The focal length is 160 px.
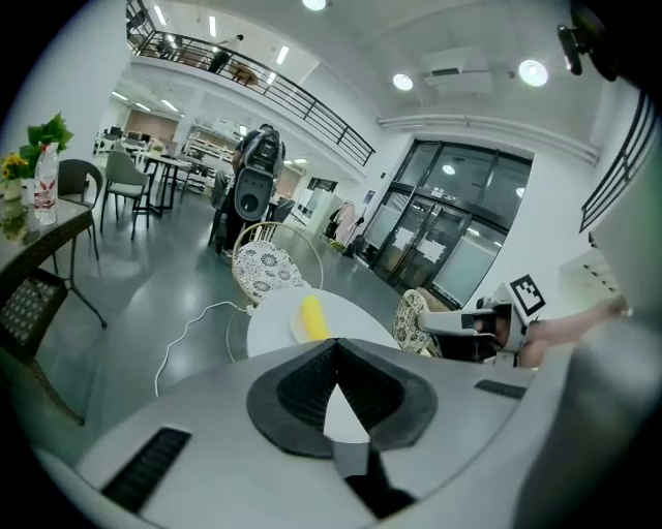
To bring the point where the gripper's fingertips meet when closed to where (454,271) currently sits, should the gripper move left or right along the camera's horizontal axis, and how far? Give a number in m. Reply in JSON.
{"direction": "right", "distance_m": 2.715}

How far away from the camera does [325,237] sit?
16.819 feet

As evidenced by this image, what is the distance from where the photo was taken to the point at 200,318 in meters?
0.815

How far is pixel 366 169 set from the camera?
16.813ft

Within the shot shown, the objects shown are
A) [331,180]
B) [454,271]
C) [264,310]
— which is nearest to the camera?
[264,310]

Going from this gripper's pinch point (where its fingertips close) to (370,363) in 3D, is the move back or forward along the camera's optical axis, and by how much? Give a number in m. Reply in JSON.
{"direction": "back", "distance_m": 0.035}

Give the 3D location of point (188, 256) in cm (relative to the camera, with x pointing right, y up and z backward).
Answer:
(-142.7, 6.4, -122.5)

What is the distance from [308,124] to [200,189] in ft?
11.028

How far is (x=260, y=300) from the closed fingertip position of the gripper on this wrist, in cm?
63.0

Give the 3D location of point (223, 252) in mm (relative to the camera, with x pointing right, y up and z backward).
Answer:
(-1278, 125, -1616)

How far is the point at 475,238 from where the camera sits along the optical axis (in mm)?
2765

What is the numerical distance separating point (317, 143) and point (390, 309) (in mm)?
4846

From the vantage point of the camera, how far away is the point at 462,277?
2835 mm

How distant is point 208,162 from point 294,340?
182.40 inches

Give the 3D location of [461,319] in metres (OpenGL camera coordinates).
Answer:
(0.164, -0.072, -0.160)

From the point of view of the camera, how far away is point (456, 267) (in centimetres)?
297.5

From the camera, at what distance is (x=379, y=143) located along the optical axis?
4.876 metres

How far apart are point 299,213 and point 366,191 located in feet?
10.136

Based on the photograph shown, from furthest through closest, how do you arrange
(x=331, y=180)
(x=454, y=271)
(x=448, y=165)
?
(x=331, y=180) → (x=448, y=165) → (x=454, y=271)

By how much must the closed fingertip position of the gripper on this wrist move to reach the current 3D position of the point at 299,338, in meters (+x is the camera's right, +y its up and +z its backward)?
(-0.089, -0.129, -0.242)

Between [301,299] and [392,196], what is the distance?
507.3cm

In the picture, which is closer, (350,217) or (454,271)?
(454,271)

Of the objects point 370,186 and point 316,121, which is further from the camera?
point 370,186

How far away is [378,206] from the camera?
4.835m

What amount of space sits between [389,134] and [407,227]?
12.393 feet

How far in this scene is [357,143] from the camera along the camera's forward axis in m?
4.535

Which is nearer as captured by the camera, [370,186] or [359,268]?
[359,268]
